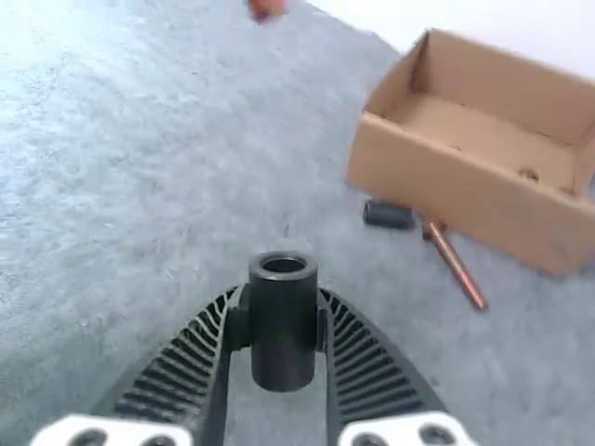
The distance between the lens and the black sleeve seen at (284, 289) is 11.5 centimetres.
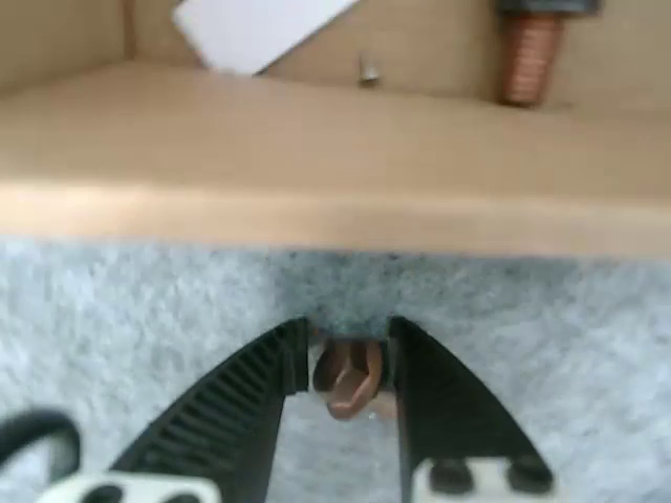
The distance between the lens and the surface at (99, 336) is 11.8 centimetres.
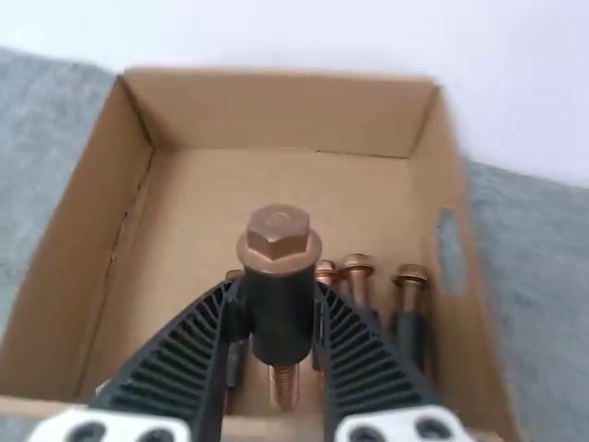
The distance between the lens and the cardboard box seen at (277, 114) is 27.1 centimetres.
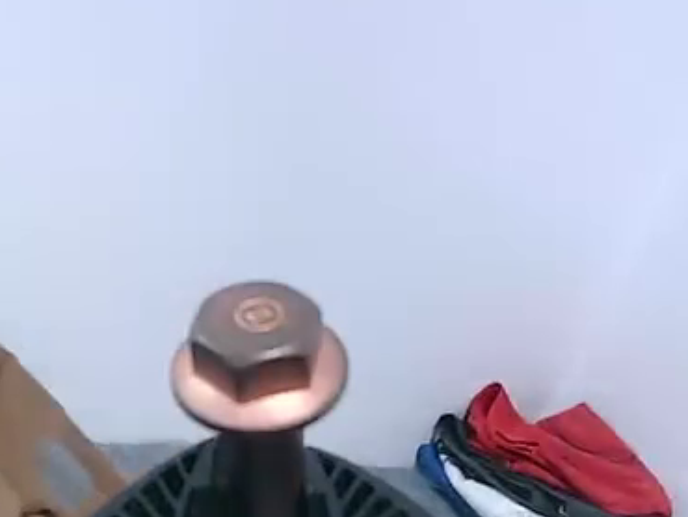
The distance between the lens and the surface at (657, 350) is 77.5 centimetres.
